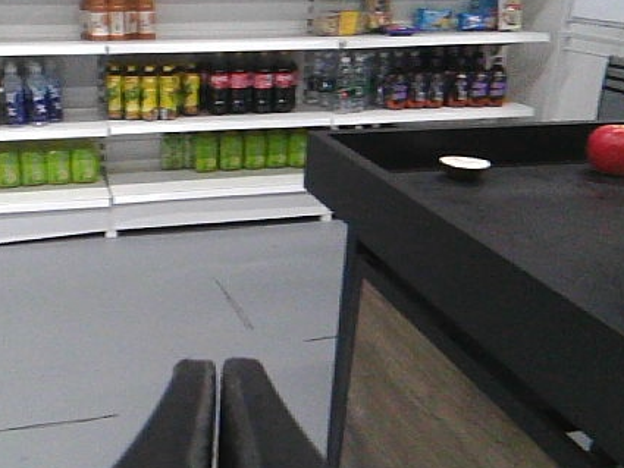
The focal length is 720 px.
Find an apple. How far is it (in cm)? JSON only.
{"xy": [617, 147], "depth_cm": 121.0}
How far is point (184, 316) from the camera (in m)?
2.191
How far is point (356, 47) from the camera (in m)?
2.832
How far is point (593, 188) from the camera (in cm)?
116.1
